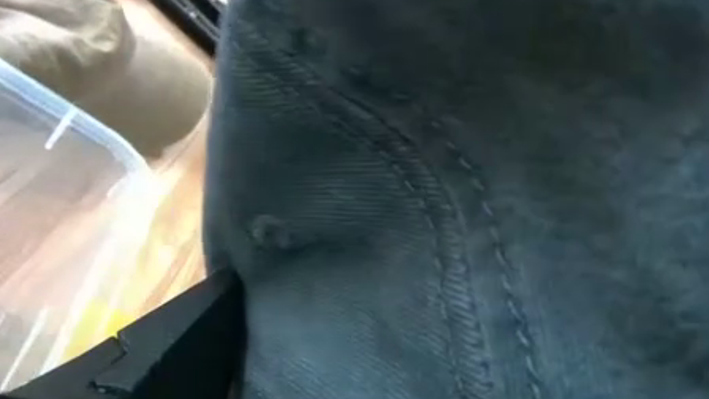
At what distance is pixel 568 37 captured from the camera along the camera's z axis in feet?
0.211

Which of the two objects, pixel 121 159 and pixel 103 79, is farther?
pixel 103 79

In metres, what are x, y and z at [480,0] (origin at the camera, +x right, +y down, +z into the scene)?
(0.016, -0.026, 0.068)

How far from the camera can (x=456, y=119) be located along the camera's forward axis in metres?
0.073

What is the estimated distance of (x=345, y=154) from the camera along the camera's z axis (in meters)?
0.081

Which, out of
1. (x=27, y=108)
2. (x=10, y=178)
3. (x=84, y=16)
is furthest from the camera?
(x=84, y=16)

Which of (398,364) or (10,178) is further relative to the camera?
(10,178)

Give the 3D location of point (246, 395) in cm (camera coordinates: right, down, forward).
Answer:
(-2.0, 3.6, 9.3)

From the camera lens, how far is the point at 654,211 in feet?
0.202

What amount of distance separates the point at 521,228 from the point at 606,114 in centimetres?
1.8

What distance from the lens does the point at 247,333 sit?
96mm

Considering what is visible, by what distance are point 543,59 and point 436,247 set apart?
0.029 meters

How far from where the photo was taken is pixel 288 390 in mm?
88

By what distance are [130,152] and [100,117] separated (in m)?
0.196

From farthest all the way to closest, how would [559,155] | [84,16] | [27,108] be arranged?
[84,16], [27,108], [559,155]

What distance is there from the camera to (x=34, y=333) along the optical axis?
311mm

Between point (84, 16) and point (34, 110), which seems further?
point (84, 16)

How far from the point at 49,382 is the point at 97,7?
16.53 inches

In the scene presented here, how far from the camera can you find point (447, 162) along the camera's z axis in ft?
0.244

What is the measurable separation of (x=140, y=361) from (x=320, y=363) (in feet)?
0.099

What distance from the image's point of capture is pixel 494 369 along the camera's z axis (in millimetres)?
70

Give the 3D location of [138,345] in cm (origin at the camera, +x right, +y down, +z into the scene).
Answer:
(-3.0, 2.0, 7.0)
